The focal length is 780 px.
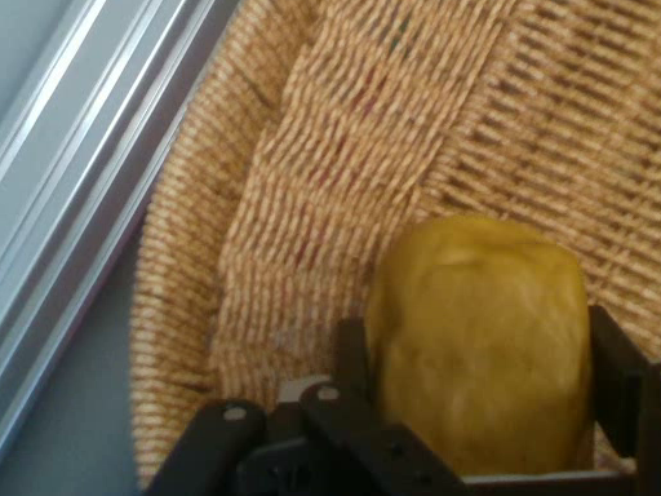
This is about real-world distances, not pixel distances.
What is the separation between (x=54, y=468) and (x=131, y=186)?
0.137 meters

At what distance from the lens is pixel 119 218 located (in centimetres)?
37.3

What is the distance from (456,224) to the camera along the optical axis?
0.178 meters

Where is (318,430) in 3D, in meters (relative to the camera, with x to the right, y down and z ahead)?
(-0.002, 0.029, 0.127)

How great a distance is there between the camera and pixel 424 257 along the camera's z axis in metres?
0.169

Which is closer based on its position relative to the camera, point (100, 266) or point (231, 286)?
point (231, 286)

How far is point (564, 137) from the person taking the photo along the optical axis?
0.739ft

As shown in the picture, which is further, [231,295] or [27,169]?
[27,169]

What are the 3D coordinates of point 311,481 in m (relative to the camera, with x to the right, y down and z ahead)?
(-0.003, 0.039, 0.134)

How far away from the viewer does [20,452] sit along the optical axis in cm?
37.5

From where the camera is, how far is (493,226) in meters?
0.181

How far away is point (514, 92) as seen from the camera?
23.0cm

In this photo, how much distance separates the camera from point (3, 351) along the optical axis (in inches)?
14.08

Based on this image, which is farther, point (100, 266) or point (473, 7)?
point (100, 266)

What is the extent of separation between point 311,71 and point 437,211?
5.4 centimetres

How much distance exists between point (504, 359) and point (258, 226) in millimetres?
82

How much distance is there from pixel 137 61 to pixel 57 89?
0.040m

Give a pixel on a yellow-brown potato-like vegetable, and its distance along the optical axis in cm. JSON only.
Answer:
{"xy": [480, 332], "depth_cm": 15.7}
